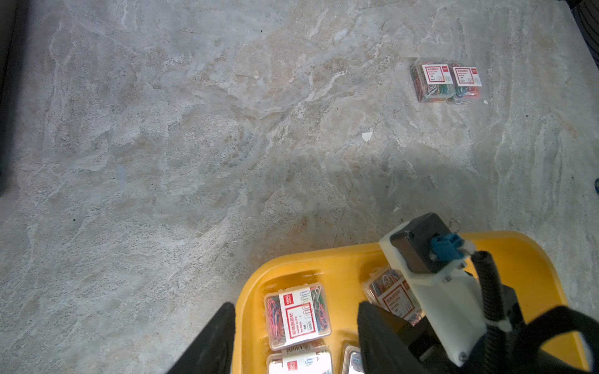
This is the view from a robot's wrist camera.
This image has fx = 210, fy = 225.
What's the remaining forward stroke to the yellow tray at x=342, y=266 in centimeters? Close to 13.4 cm.
Which way must you shift to be aligned with the yellow tray: left or right? Right.
